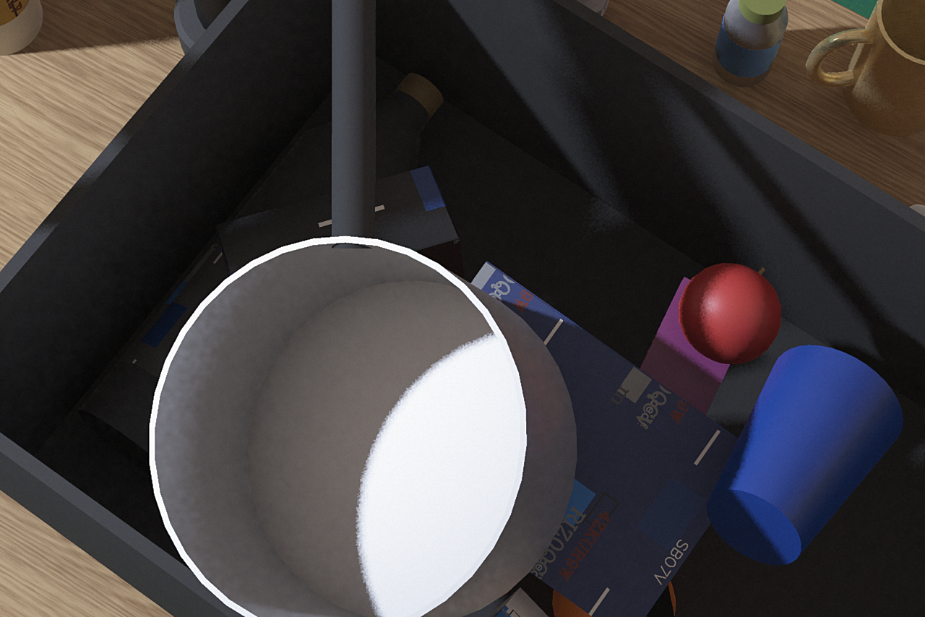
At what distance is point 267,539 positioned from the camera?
1.04 metres

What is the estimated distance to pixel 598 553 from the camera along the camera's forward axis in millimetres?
1032

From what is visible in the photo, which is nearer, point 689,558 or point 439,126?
point 689,558

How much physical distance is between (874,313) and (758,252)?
83mm

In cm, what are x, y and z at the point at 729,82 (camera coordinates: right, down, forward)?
(18.7, -15.8, 130.4)

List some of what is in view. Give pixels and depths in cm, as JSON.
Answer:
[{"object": "mug", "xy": [882, 68], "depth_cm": 122.6}]

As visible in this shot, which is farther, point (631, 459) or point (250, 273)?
point (631, 459)

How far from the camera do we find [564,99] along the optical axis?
1175 mm

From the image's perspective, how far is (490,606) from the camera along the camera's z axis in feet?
3.85

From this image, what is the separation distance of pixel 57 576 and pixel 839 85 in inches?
24.26

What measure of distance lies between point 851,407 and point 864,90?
1.148 feet

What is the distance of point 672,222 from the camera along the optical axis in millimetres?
1228

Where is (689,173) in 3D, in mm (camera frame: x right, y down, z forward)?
(140, -84, 1152)

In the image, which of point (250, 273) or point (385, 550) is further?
point (385, 550)

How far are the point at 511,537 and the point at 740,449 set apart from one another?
147 millimetres

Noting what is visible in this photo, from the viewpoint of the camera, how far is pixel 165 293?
4.072 feet

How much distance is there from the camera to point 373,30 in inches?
36.81

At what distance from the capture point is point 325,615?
986mm
